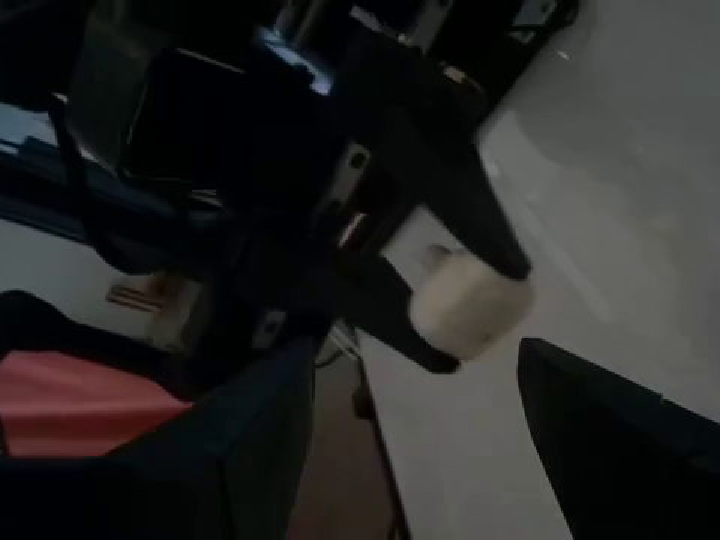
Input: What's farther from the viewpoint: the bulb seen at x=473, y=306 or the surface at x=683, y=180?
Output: The surface at x=683, y=180
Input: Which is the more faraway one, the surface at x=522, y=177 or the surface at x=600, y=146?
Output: The surface at x=522, y=177
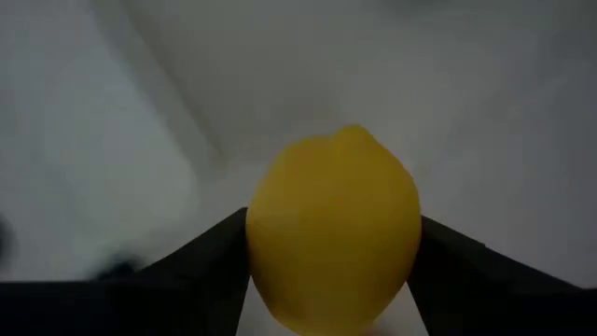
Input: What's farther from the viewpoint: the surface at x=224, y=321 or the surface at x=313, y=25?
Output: The surface at x=313, y=25
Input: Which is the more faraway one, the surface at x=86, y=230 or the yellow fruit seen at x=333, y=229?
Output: The surface at x=86, y=230
